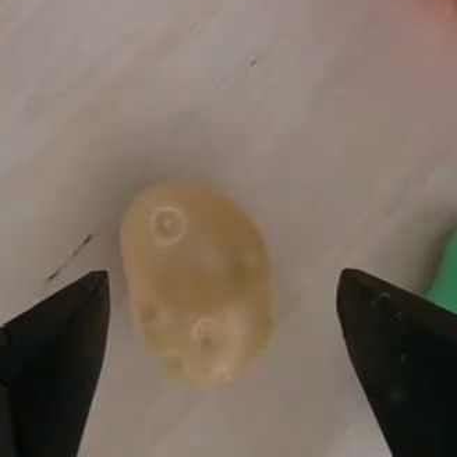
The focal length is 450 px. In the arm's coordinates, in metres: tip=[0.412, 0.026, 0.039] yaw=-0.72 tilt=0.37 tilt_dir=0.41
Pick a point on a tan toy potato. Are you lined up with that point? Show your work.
Tan toy potato: at (192, 248)
Spot straight below the gripper: (206, 284)
Offset right in the picture ≈ -0.004 m
Offset up in the picture ≈ 0.009 m
Picture right, in the arm's axes = (cos(yaw), sin(yaw)) = (cos(-0.72), sin(-0.72)) = (0.752, -0.659)
Picture up, in the arm's axes = (-sin(yaw), cos(yaw)) = (0.659, 0.752)
Move = offset right × picture right + offset up × picture up = -0.004 × (0.752, -0.659) + 0.009 × (0.659, 0.752) = (0.003, 0.009) m
Goal = tip + move = (0.412, 0.026) + (0.003, 0.009) = (0.415, 0.035) m
Distance to move = √(0.003² + 0.009²) = 0.009 m
Lined up (within 0.02 m)? 0.009 < 0.02, so yes
